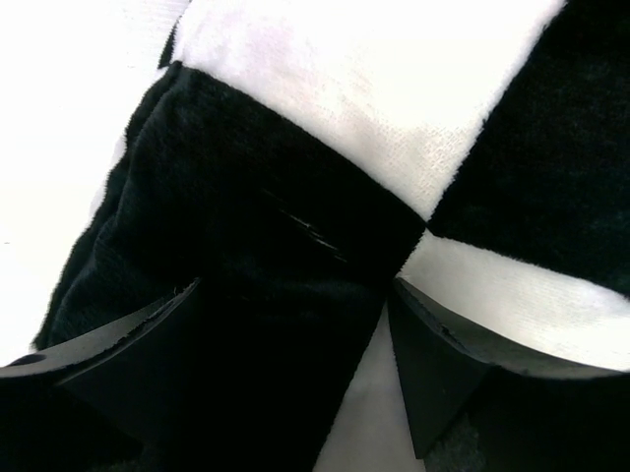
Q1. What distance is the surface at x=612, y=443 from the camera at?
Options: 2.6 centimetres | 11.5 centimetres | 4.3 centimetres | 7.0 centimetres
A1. 4.3 centimetres

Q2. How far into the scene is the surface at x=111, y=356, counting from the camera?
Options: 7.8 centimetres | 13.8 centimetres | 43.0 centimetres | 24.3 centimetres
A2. 7.8 centimetres

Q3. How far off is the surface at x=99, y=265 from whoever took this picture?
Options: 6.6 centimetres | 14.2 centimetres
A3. 14.2 centimetres

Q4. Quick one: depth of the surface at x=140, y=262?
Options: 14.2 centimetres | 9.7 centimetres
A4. 14.2 centimetres

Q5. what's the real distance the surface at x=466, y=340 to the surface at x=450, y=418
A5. 1.7 centimetres

